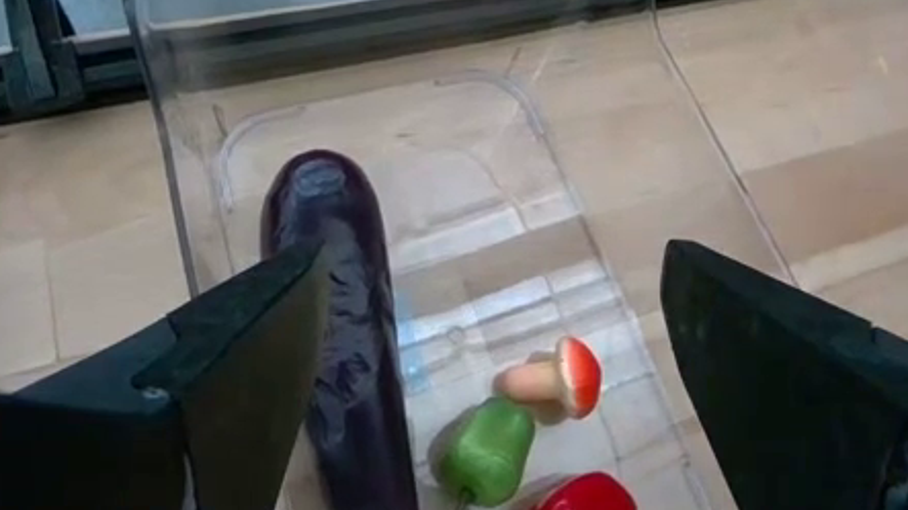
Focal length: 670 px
Please say if the glossy purple eggplant near column 320, row 205 is on the left or right of the tool.

The glossy purple eggplant near column 320, row 205? left.

Could you estimate how far the glossy purple eggplant near column 320, row 205 is from the camera?

0.233 metres or so.

